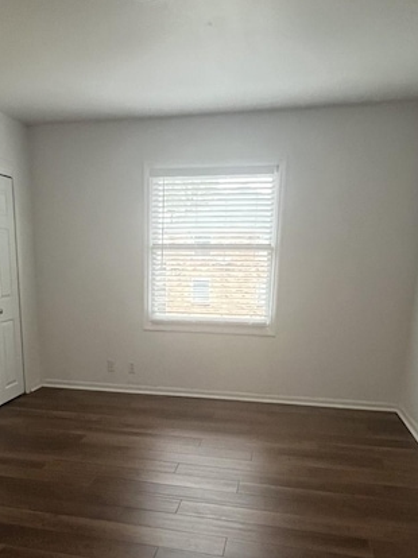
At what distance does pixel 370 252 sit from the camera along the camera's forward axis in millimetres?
4410

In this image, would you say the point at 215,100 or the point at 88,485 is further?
the point at 215,100

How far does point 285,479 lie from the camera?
2.85 m

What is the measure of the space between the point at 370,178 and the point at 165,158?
6.12 ft

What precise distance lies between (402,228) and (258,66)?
6.28ft

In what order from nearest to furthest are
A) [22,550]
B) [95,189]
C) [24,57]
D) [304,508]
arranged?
[22,550], [304,508], [24,57], [95,189]

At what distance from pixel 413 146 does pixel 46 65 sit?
9.86 feet

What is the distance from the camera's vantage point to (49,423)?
370 cm

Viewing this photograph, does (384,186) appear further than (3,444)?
Yes

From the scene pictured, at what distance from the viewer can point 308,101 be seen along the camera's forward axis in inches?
169

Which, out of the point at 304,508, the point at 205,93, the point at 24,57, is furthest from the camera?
the point at 205,93

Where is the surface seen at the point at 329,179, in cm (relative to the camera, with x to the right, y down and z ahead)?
(105, -80, 444)

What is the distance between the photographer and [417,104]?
4.33m

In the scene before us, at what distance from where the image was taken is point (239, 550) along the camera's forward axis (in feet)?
6.76

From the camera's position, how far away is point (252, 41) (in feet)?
10.1

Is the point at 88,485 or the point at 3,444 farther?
the point at 3,444

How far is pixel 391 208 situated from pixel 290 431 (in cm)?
217

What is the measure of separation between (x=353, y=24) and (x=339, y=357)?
105 inches

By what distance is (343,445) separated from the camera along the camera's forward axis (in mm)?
3457

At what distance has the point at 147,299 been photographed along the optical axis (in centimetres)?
469

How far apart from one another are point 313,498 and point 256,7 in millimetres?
2696

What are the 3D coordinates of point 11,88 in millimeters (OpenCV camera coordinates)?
(-1538, -1400, 3759)

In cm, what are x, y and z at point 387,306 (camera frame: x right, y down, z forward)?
(162, 32, 439)
